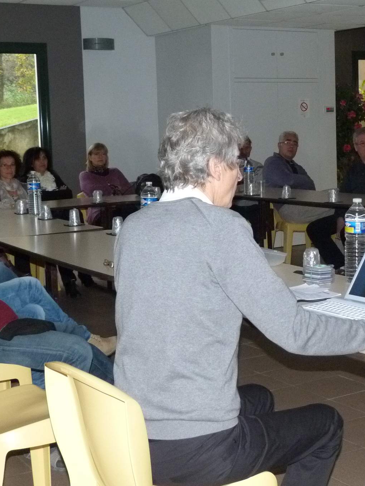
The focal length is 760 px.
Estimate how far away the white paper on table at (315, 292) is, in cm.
253.5
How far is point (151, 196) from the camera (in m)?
5.127
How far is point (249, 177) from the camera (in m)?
7.293
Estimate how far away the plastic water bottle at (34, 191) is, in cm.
571.1
